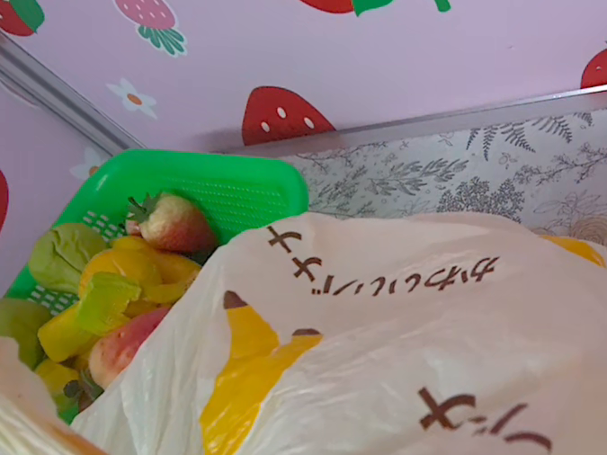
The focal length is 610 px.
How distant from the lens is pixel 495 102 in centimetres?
53.8

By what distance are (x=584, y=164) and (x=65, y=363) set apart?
474mm

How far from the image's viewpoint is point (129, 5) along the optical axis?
68.3 cm

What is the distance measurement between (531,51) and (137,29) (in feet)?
1.39

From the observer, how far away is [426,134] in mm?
560

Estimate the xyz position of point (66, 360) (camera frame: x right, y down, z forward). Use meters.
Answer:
(-0.199, 0.112, 0.596)

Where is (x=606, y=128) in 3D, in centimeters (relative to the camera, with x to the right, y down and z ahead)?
(22.6, -7.1, 41.9)

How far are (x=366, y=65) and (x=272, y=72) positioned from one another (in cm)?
11.6

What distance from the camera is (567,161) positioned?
428 mm

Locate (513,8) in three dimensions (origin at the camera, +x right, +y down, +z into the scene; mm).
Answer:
(163, -159, 453)

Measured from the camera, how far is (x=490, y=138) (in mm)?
497

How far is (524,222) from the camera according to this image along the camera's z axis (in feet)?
1.40

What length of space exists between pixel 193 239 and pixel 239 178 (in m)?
0.13

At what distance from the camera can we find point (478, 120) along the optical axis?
52.2 centimetres

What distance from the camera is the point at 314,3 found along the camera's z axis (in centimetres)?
55.6

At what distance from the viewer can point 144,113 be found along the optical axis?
2.778 ft
